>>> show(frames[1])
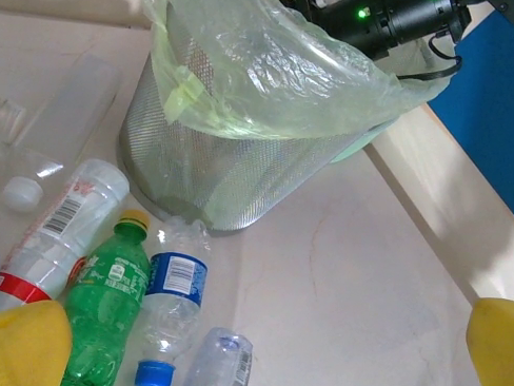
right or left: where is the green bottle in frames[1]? left
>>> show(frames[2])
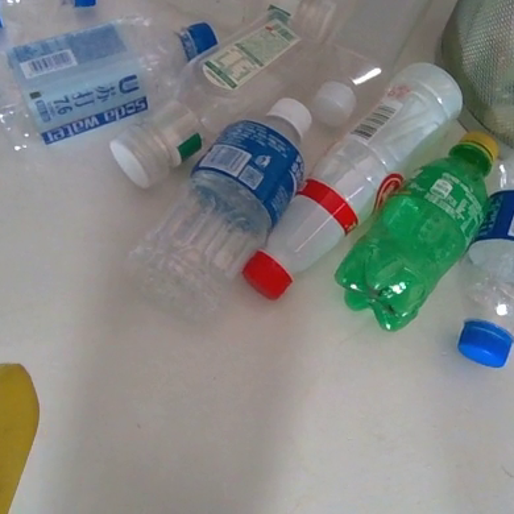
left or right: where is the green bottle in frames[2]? right
